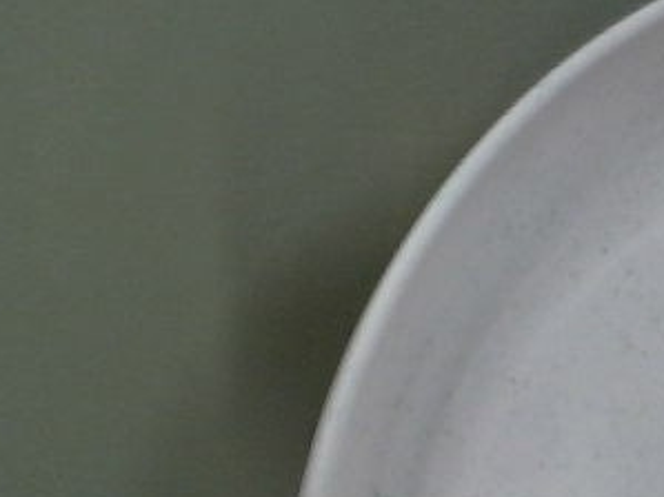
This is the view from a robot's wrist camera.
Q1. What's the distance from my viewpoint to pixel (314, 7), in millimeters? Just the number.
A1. 181

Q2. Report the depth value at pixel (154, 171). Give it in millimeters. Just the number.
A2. 175

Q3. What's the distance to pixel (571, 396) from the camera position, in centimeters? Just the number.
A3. 18.5

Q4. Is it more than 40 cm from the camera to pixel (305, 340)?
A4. no

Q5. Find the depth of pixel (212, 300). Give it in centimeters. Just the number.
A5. 17.9

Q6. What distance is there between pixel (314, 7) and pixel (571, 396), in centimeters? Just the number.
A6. 8.0

